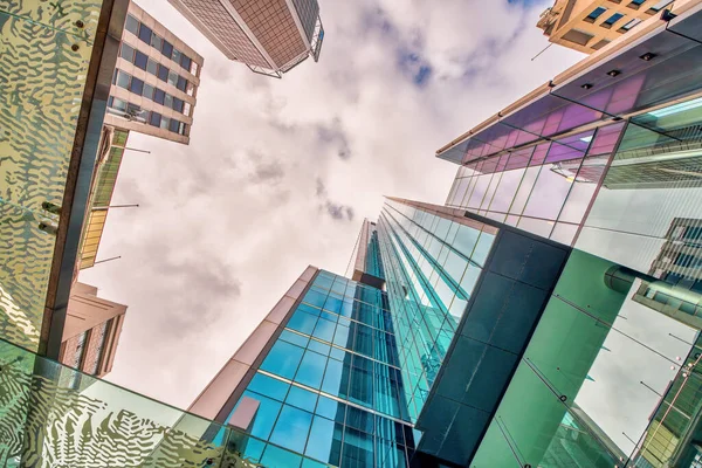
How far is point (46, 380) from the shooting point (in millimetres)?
5590

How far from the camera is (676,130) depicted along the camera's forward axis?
25.0 feet

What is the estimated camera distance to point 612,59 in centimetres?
777

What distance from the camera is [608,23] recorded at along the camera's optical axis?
106 ft

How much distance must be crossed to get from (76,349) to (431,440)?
83.7ft

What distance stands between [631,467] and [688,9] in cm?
904

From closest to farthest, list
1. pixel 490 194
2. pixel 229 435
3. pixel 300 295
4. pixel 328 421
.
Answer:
pixel 229 435 → pixel 328 421 → pixel 490 194 → pixel 300 295

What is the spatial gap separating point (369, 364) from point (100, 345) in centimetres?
2363

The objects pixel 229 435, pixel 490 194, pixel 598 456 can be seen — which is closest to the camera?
pixel 229 435

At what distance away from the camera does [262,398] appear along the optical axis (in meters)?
12.6

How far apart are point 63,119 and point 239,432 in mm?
6562

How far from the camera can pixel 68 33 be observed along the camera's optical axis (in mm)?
5516

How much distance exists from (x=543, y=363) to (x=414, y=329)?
8597mm

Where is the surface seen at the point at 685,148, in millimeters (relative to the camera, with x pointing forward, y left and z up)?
(7191, -7813, 2012)

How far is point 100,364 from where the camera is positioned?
91.8ft

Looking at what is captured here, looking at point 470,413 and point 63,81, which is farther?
point 470,413

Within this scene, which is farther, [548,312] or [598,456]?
[548,312]

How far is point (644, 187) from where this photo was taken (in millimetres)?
7828

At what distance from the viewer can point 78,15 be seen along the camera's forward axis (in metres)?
5.47

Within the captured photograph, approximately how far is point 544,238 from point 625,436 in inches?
220

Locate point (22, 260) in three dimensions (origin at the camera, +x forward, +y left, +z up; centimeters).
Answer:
(611, 653, -52)

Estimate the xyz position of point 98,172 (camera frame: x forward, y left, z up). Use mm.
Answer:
(24141, 19798, 4823)
